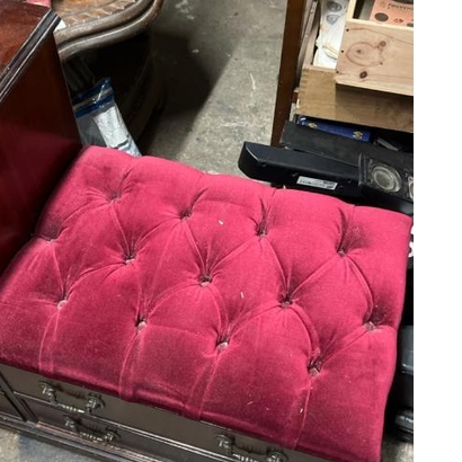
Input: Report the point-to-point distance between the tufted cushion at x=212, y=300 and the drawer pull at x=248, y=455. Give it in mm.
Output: 235
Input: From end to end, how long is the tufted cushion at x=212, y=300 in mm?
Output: 506
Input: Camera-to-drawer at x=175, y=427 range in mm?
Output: 1143
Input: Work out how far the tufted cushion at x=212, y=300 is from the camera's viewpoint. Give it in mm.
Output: 1061
